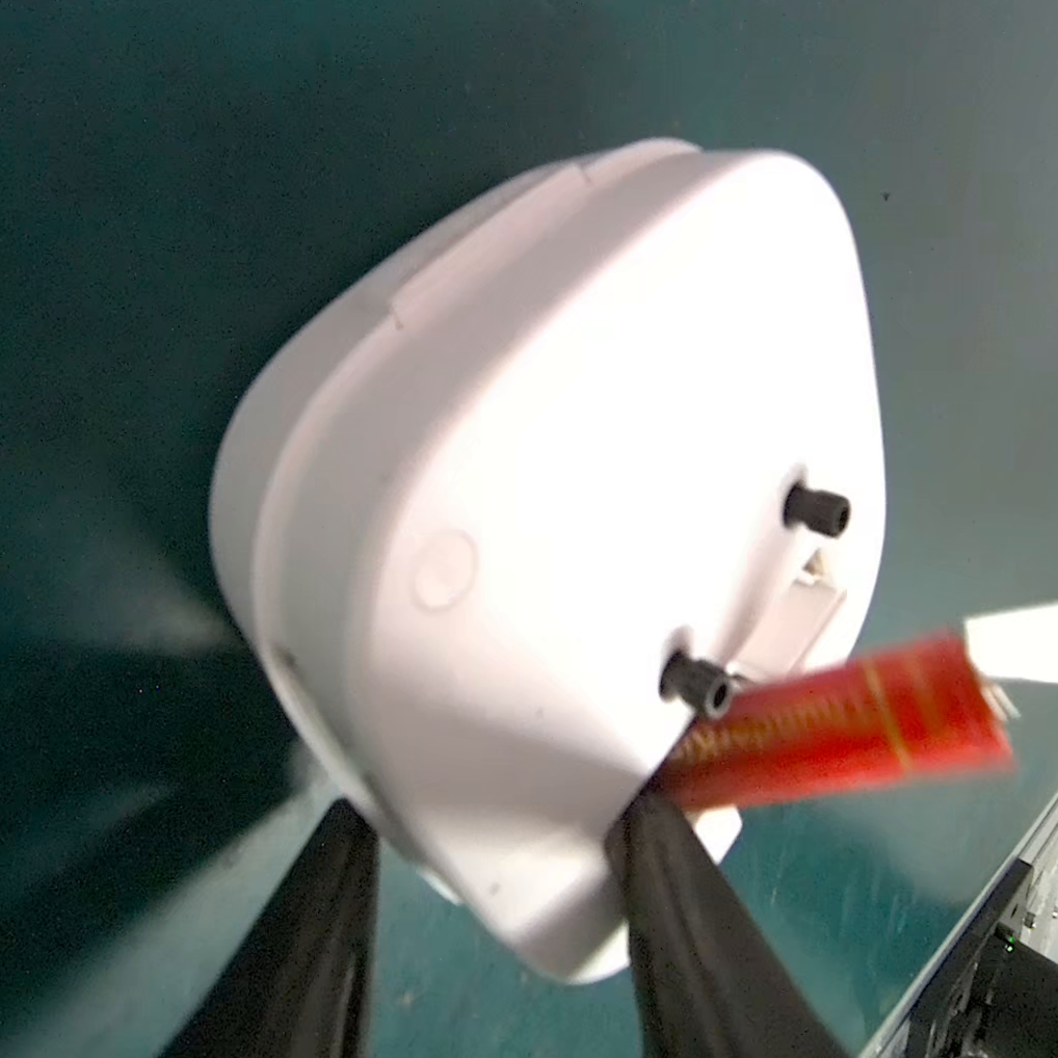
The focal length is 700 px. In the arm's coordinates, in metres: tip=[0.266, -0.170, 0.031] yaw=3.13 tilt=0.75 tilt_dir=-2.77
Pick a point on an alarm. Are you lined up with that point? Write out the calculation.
Alarm: at (544, 488)
Going straight down, the gripper lands at: (507, 840)
Gap right in the image ≈ -0.005 m (as if seen from straight overhead; perspective puts the point's pixel right of the landing spot)
Gap up in the image ≈ 0.050 m
Image right, in the arm's axes = (cos(yaw), sin(yaw)) = (cos(3.13), sin(3.13)) = (-1.000, 0.012)
Image up, in the arm's axes = (-sin(yaw), cos(yaw)) = (-0.012, -1.000)
Move = gap right · image right + gap up · image up = -0.005 · (-1.000, 0.012) + 0.050 · (-0.012, -1.000) = (0.004, -0.050) m
New position = tip + move = (0.266, -0.170) + (0.004, -0.050) = (0.270, -0.220) m
Length of the move = √(0.004² + (-0.050)²) = 0.050 m
Lined up (within 0.02 m)? 0.050 ≥ 0.02, so no
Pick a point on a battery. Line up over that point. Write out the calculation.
Battery: at (846, 732)
Going straight down, the gripper lands at: (507, 840)
Gap right in the image ≈ 0.031 m
Gap up in the image ≈ 0.017 m
Image right, in the arm's axes = (cos(yaw), sin(yaw)) = (cos(3.13), sin(3.13)) = (-1.000, 0.012)
Image up, in the arm's axes = (-sin(yaw), cos(yaw)) = (-0.012, -1.000)
Move = gap right · image right + gap up · image up = 0.031 · (-1.000, 0.012) + 0.017 · (-0.012, -1.000) = (-0.031, -0.017) m
New position = tip + move = (0.266, -0.170) + (-0.031, -0.017) = (0.235, -0.187) m
Length of the move = √((-0.031)² + (-0.017)²) = 0.035 m
Already lined up (within 0.02 m)? 0.035 ≥ 0.02, so no
